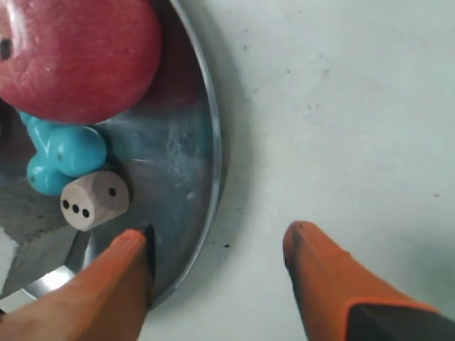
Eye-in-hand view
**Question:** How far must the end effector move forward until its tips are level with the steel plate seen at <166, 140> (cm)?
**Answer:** 8.6

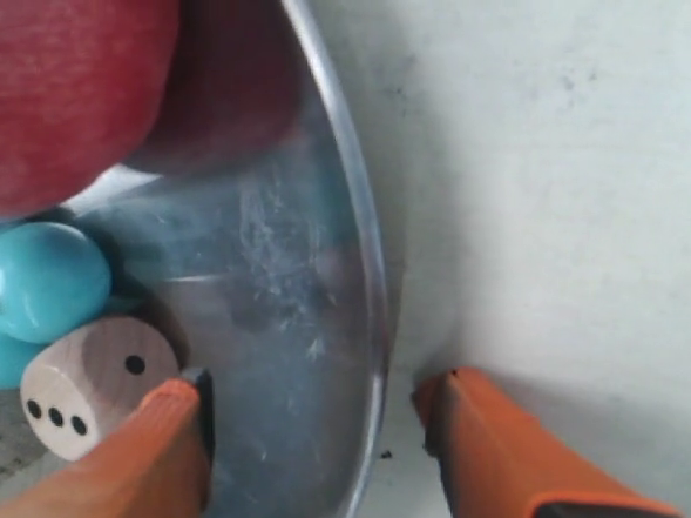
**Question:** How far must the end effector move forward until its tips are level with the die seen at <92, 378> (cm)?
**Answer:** 1.6

